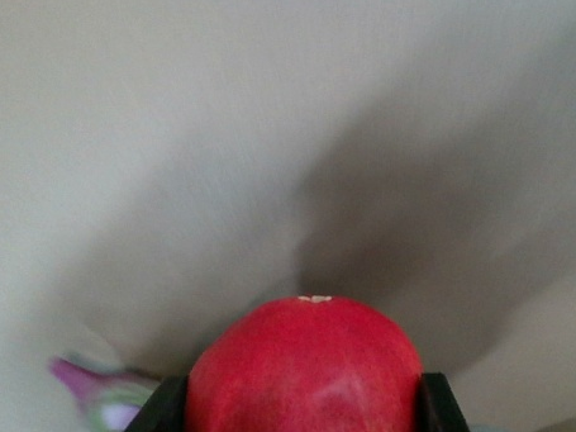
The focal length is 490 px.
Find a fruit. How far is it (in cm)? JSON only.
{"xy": [301, 406], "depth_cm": 12.2}
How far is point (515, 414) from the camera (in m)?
0.203
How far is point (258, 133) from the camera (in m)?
0.185
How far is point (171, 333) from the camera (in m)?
0.222
